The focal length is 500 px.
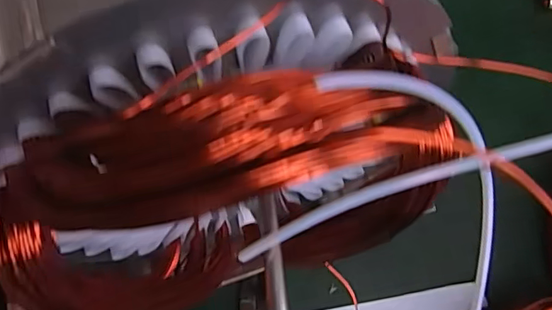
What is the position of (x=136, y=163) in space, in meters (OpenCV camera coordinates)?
(-0.026, 0.002, 0.095)

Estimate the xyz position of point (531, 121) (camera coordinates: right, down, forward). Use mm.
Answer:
(168, -22, 321)

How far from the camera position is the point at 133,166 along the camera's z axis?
0.312 feet

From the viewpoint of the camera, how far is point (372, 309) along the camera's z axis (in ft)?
0.85

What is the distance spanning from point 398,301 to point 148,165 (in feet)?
0.66

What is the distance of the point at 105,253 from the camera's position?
0.618ft

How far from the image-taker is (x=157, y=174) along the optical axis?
96mm

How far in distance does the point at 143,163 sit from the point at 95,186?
0.42 inches

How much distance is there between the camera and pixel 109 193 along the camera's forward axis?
9.8 centimetres

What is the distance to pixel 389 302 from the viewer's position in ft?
0.85

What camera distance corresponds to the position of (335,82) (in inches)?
3.73

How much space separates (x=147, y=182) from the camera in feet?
0.32

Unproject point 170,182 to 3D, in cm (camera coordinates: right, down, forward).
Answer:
(-2.0, 0.5, 9.6)

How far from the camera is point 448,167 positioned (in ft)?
0.40
